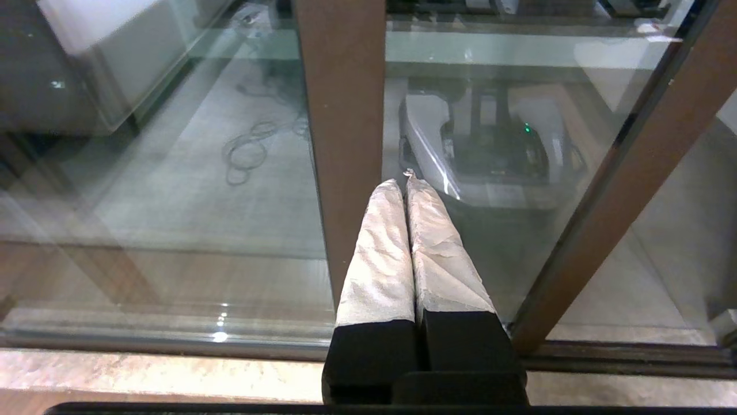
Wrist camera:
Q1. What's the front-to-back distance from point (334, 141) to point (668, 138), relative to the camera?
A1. 2.4 inches

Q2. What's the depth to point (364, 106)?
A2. 14.6 inches

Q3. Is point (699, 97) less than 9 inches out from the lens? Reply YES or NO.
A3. NO

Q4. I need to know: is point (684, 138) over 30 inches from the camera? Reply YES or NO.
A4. NO

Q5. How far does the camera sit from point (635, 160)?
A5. 19.2 inches

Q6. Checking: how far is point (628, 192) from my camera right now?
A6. 20.9 inches

